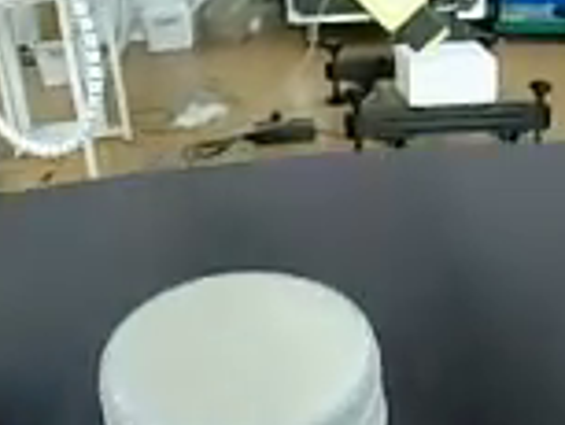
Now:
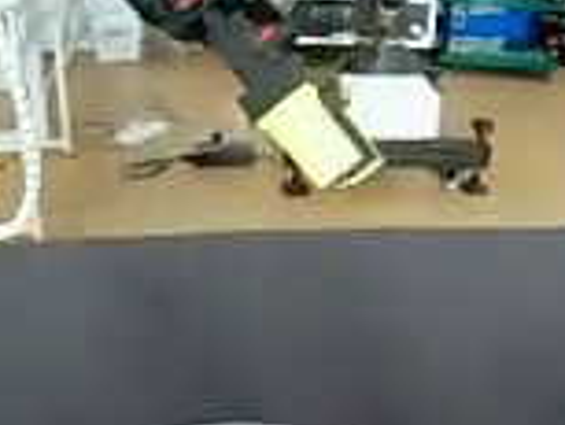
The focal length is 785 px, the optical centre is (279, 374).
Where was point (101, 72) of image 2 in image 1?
[155, 61]
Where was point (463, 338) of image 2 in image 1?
[541, 237]
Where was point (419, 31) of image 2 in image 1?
[469, 0]
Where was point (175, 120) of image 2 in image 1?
[233, 101]
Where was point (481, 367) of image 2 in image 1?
[563, 263]
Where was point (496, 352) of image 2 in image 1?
out of view
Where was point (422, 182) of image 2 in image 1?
[485, 148]
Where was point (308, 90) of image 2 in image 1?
out of view
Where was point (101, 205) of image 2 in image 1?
hidden
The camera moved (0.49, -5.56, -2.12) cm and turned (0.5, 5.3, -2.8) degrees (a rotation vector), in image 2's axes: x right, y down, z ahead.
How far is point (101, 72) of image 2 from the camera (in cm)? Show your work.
In image 1: (155, 61)
Lens distortion: too large to triangulate
Estimated depth ≈ 345.5 cm
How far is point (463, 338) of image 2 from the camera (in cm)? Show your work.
In image 1: (541, 237)
Lens distortion: too large to triangulate
Estimated depth ≈ 55.0 cm
